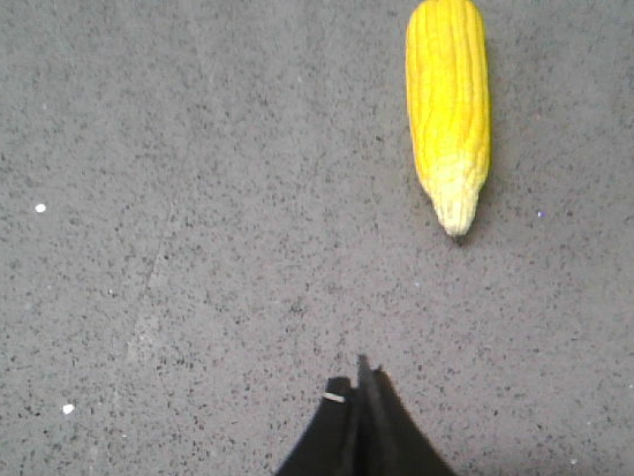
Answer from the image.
> I need the offset from my fingertips to the corn located at x=448, y=104 along my own left/right, up/down and forward/back axes. I need it in centimeters.
5.1 to the right / 4.2 up / 23.8 forward
